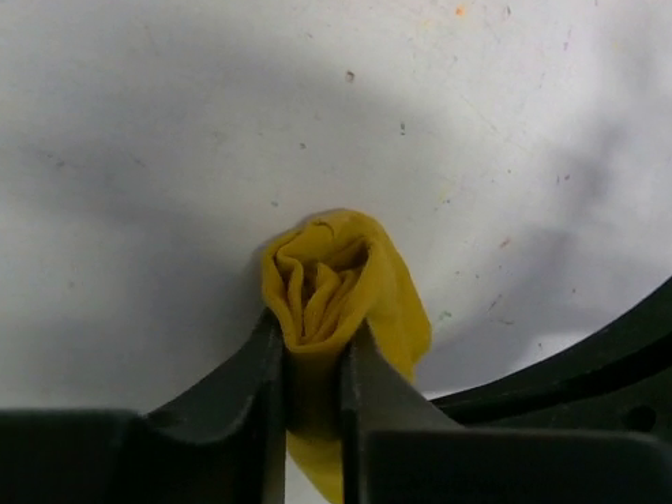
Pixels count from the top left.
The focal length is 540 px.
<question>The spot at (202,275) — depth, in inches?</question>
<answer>5.5 inches</answer>
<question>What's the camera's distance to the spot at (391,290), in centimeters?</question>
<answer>14.8 centimeters</answer>
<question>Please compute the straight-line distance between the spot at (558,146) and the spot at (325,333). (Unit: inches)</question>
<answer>5.6 inches</answer>
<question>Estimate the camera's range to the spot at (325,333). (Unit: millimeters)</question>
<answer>124 millimeters</answer>
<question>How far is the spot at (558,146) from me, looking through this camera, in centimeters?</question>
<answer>21.2 centimeters</answer>
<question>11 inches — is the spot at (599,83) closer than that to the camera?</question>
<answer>yes</answer>
